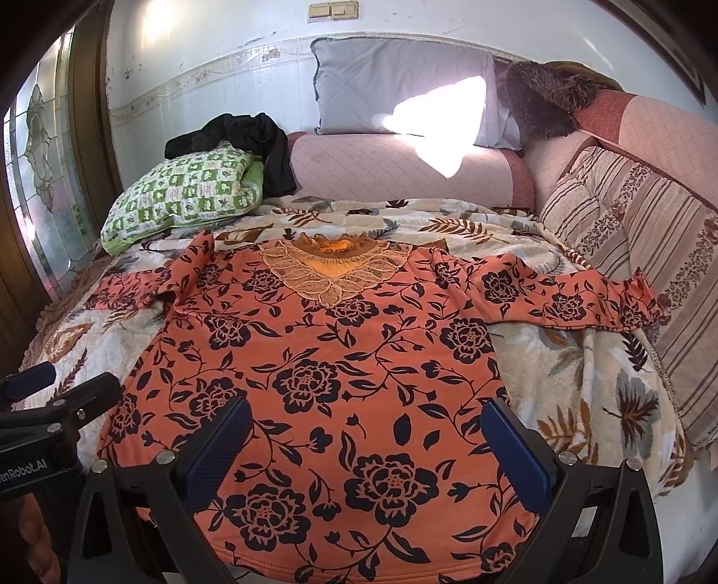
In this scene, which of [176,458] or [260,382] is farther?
[260,382]

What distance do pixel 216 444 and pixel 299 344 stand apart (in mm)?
265

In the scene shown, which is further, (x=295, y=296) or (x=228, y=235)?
(x=228, y=235)

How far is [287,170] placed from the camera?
0.66m

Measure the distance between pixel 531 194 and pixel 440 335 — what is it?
64.4 centimetres

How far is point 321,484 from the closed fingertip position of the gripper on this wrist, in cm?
15.1

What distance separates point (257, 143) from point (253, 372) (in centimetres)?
68.4

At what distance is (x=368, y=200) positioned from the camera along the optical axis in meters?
0.69

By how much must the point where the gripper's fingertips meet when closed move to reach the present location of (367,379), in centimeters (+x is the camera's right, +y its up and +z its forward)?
(0.3, -3.4, 17.5)

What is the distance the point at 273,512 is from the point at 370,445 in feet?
0.38

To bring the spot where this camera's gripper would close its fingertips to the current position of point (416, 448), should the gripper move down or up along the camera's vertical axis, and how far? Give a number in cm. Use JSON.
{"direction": "down", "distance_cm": 9.0}

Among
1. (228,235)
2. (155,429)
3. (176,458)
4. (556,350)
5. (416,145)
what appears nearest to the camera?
(176,458)

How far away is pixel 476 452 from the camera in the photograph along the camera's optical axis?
0.23m

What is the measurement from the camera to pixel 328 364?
0.32 metres

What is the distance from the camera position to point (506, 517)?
7.16 inches

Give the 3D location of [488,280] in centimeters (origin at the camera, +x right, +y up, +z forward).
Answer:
(20.8, 5.9, 42.4)

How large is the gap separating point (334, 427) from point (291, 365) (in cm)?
9.7

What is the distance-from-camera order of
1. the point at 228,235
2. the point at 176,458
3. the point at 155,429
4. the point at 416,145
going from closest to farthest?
the point at 176,458, the point at 155,429, the point at 228,235, the point at 416,145

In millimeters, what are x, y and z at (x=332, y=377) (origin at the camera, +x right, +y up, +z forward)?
(-35, -69, 307)

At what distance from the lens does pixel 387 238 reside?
0.57 meters

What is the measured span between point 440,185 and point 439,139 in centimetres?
17.1

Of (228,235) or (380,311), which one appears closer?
(380,311)

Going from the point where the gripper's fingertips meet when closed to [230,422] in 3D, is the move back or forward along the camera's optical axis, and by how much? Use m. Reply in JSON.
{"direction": "back", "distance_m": 0.039}

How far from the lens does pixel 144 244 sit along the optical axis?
0.56m

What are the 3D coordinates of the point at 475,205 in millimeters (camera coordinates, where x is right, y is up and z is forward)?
(306, 304, 672)

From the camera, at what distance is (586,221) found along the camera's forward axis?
48.8 centimetres

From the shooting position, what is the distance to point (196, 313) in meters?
0.36
